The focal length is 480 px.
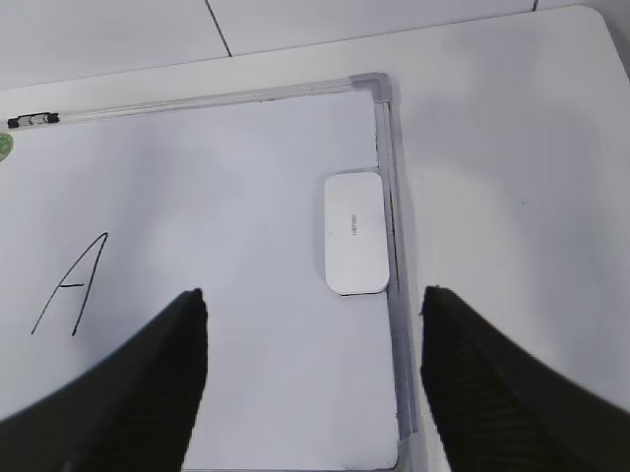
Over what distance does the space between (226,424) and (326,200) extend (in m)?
0.235

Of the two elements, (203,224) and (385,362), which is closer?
(385,362)

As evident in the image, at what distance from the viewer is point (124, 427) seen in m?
0.071

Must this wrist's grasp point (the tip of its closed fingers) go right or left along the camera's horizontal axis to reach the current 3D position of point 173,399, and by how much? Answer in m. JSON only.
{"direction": "left", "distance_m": 0.027}

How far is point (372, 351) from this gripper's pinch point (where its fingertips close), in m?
0.353

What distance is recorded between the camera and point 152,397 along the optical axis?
84mm

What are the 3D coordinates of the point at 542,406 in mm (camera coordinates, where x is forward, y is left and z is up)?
(71, -33, -28)

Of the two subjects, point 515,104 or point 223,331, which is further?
point 515,104

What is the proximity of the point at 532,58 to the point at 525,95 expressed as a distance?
0.188ft

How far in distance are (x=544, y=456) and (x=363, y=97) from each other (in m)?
0.562

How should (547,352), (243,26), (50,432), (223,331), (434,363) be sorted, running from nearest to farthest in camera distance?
(50,432)
(434,363)
(547,352)
(223,331)
(243,26)

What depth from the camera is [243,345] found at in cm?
48.2

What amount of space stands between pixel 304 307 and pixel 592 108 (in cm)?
38.3

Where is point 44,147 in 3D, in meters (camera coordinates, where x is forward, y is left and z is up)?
(0.657, 0.367, 0.094)

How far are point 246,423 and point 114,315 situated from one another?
0.190 m

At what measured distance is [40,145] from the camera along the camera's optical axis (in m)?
0.661

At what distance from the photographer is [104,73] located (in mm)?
707

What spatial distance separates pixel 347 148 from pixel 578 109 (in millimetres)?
258

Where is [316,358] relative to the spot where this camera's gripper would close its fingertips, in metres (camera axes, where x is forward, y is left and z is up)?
(0.342, 0.000, -0.109)

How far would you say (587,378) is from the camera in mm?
421

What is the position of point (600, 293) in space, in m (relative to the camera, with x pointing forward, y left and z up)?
(0.450, -0.262, -0.070)

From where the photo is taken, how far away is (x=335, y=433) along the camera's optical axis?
0.430 m

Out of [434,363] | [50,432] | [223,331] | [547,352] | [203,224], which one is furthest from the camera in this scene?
[203,224]

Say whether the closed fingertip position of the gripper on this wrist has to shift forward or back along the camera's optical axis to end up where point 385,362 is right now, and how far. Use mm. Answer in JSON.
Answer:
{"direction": "forward", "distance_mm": 327}

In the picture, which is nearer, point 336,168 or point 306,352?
point 306,352

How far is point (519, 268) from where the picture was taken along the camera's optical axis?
0.473m

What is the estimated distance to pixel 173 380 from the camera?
95 millimetres
